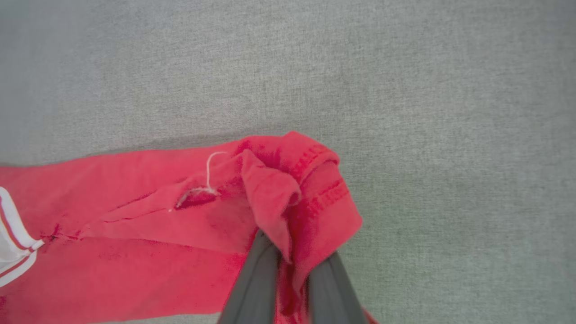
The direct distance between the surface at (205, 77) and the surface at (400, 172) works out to 16cm.
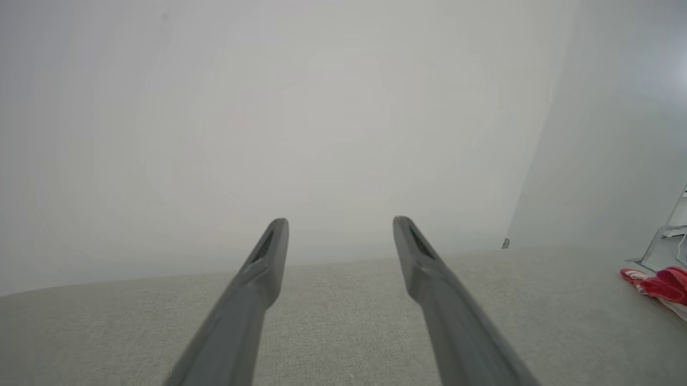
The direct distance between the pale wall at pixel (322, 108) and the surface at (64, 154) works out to 39cm.
